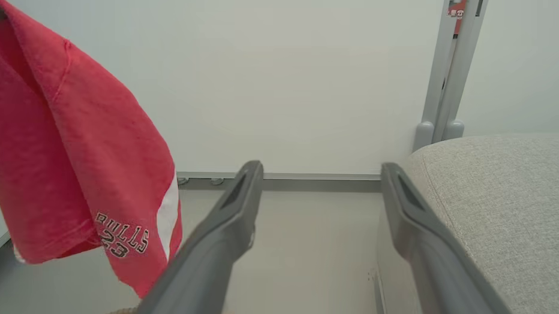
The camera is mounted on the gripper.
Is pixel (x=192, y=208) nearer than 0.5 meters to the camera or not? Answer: no
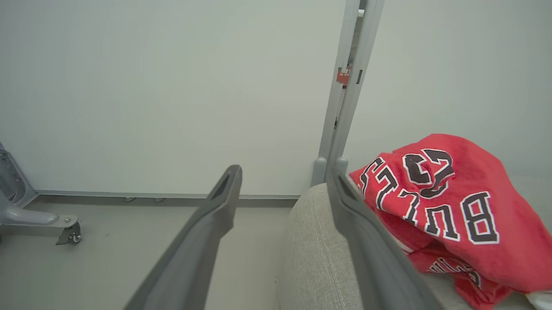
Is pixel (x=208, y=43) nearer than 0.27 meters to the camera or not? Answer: no
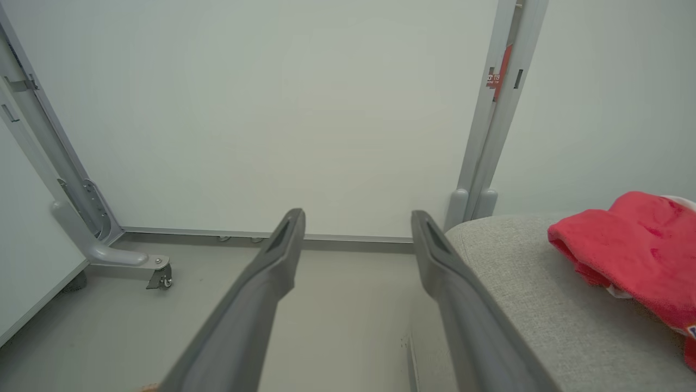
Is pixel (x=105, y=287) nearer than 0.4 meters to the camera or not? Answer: no
